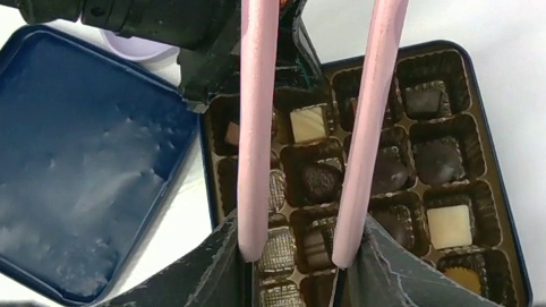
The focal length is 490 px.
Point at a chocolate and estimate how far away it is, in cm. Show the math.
Position in the image: (438, 156)
Edge pixels: (415, 168), (459, 157)
Size in the image = √((459 - 415)² + (168 - 157)²) = 45 px
Actual size ≈ 3.2 cm
Depth = focal length · actual size / size in the image = 490 · 3.2 / 45 = 34.8 cm
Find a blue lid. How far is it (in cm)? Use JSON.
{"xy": [54, 162], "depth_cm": 39.3}
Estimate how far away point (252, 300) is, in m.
0.132
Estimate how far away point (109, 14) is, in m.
0.219
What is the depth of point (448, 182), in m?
0.327
